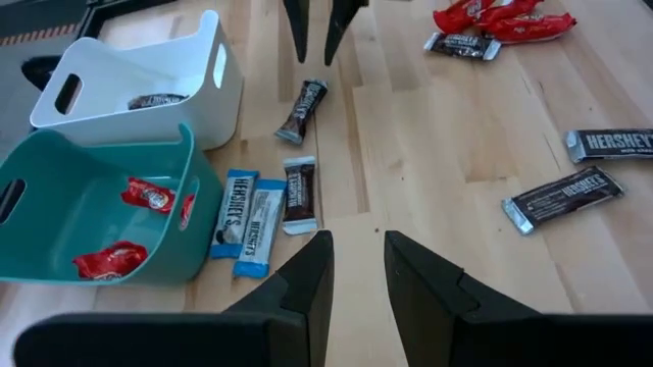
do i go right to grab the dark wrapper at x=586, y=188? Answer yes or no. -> yes
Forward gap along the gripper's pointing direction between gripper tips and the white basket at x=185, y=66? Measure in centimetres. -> about 35.1 cm
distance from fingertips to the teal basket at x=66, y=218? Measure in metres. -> about 0.383 m
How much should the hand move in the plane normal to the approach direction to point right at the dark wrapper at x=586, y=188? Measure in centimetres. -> 19.1 cm right, then 3.3 cm down
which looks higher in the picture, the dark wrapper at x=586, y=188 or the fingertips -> the dark wrapper at x=586, y=188
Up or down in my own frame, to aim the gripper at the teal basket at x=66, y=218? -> down
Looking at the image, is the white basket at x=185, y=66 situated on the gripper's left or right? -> left
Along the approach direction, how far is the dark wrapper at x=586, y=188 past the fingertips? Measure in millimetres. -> about 146 mm
